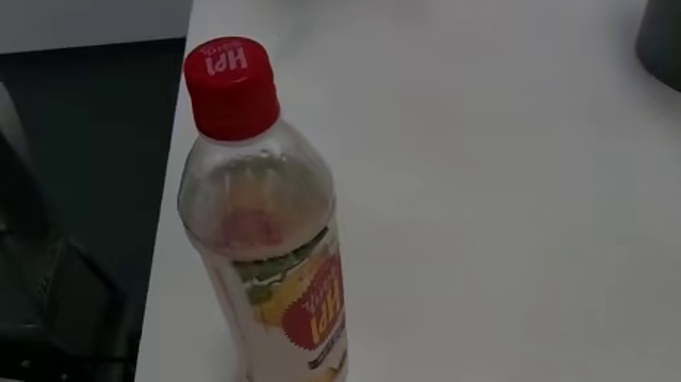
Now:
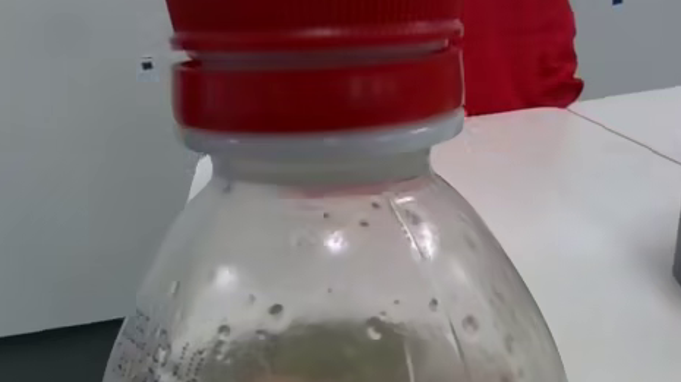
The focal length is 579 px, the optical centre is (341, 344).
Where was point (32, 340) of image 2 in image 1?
[40, 53]
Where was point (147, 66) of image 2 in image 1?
out of view
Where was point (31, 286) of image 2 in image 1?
out of view
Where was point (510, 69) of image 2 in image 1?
out of view
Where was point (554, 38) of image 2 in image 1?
out of view
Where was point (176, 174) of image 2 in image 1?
out of view
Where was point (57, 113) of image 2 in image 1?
out of view
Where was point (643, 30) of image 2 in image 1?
out of view
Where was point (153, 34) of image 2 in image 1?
out of view
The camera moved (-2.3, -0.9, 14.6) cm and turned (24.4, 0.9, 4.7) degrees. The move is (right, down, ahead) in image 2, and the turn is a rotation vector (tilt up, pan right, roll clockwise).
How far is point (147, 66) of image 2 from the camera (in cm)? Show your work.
Same point in image 1: out of view, so can't triangulate
Depth by eye ~ 157.1 cm
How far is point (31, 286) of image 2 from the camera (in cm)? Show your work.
Same point in image 1: out of view, so can't triangulate
Depth by eye ~ 185.9 cm
